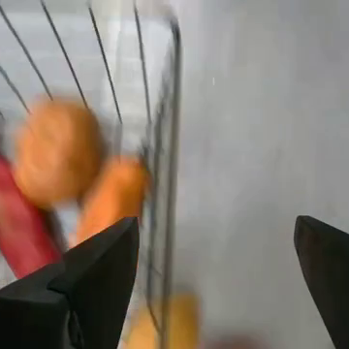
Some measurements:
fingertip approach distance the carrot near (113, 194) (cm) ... 13.6
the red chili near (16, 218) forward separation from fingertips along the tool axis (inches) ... 5.1
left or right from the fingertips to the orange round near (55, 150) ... left
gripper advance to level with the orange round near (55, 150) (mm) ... 135
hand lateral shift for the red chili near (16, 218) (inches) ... left by 5.9
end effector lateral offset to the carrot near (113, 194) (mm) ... left by 71
